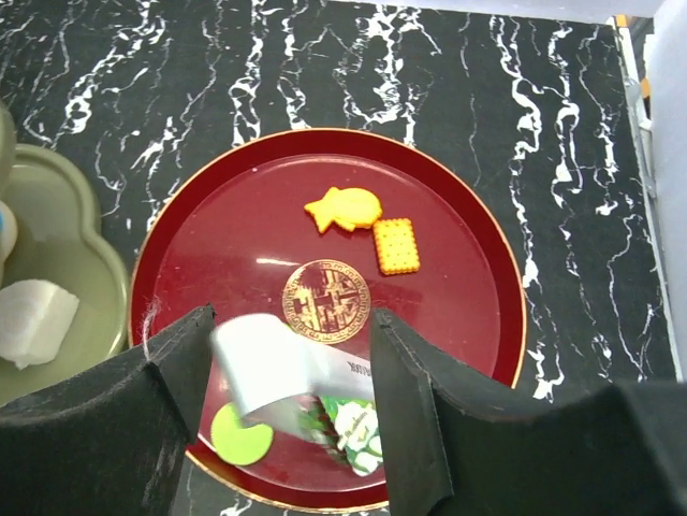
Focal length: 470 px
I want to know how far the spot at column 94, row 490 is from the camera. I need it in centimeters. No need to be exact.
Maybe 6 centimeters.
I want to know how far the spot at column 229, row 226 is from the camera. I need it in centimeters. No need to be exact.
Maybe 40 centimeters.
I want to know how far the spot at column 468, row 310 is from the camera. I need it in centimeters. No need to be exact.
Maybe 38 centimeters.
I want to know how far the spot at column 210, row 478 is from the camera. I need it in centimeters. No need to be exact.
Maybe 32 centimeters.
